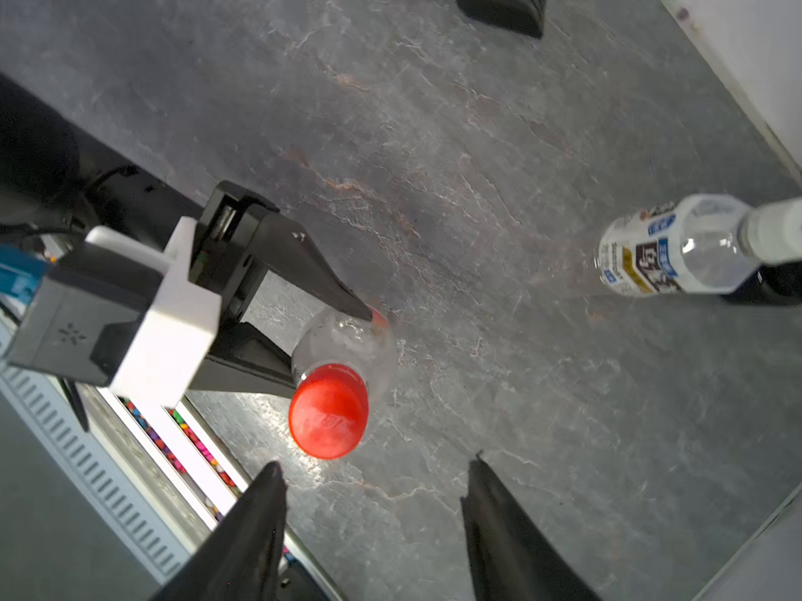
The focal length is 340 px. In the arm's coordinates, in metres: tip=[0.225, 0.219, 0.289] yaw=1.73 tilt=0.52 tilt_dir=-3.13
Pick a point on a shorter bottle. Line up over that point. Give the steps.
Shorter bottle: at (670, 255)
Going straight down, the gripper lands at: (363, 416)
Gap right in the image ≈ 0.201 m
Gap up in the image ≈ 0.081 m
Image right, in the arm's axes = (cos(yaw), sin(yaw)) = (cos(1.73), sin(1.73)) = (-0.159, 0.987)
Image up, in the arm's axes = (-sin(yaw), cos(yaw)) = (-0.987, -0.159)
Move = gap right × image right + gap up × image up = 0.201 × (-0.159, 0.987) + 0.081 × (-0.987, -0.159) = (-0.112, 0.186) m
Target = tip + move = (0.225, 0.219) + (-0.112, 0.186) = (0.113, 0.405) m
Distance to move = √((-0.112)² + 0.186²) = 0.217 m
Already lined up (within 0.02 m)? 0.217 ≥ 0.02, so no
